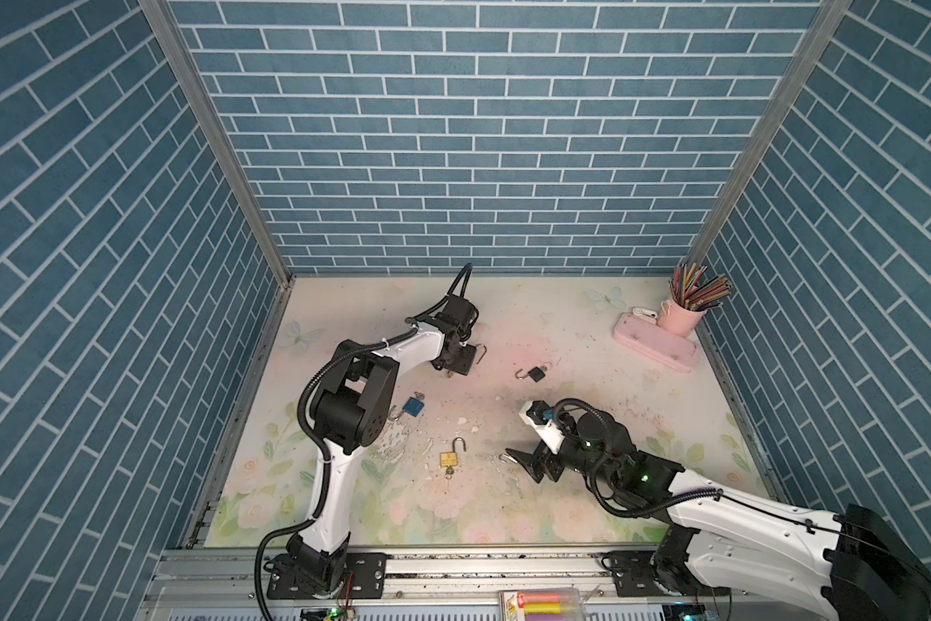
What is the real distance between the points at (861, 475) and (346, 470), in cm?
84.9
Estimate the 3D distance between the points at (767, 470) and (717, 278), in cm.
44.3
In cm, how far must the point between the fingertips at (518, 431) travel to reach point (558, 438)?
10.9
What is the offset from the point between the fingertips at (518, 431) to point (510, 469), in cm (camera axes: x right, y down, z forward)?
-0.8, 9.8, 7.5
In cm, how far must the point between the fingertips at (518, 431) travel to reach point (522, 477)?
13.1
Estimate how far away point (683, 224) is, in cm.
114.2
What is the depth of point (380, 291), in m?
1.205
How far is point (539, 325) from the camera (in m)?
1.124
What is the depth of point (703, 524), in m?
0.554
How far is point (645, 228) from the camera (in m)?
1.147
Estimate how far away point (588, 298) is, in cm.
120.0
